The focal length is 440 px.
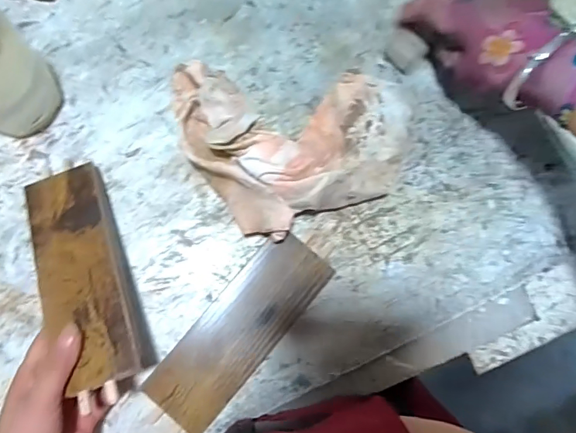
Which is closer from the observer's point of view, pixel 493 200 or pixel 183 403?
pixel 183 403

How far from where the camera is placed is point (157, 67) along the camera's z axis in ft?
1.347

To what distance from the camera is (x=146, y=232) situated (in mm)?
388

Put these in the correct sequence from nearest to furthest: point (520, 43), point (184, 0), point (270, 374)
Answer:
point (520, 43), point (270, 374), point (184, 0)

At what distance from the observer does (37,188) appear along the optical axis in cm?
35.8

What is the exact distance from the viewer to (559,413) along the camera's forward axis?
1300 mm

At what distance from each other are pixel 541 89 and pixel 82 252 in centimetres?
36.8

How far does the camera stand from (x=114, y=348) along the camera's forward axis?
30.7cm

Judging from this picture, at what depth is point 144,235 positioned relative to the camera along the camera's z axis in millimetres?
387

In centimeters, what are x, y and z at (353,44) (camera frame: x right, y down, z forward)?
(6.2, -16.8, 44.3)

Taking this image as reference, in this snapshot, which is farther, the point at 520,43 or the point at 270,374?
the point at 270,374

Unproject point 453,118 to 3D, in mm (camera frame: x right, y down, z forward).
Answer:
(157, -94, 445)

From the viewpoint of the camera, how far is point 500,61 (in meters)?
0.356

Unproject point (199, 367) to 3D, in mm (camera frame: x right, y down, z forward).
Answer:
(-75, 128, 362)

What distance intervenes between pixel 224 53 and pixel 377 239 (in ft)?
0.751

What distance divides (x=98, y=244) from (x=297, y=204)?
0.165 m

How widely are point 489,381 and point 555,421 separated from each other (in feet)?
0.590

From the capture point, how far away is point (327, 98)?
1.273 feet

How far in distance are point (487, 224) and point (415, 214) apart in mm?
67

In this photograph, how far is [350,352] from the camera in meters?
0.398

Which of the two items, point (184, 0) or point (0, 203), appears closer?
point (0, 203)

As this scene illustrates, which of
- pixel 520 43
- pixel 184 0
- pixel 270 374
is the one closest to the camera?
pixel 520 43

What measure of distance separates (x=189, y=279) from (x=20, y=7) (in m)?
0.308
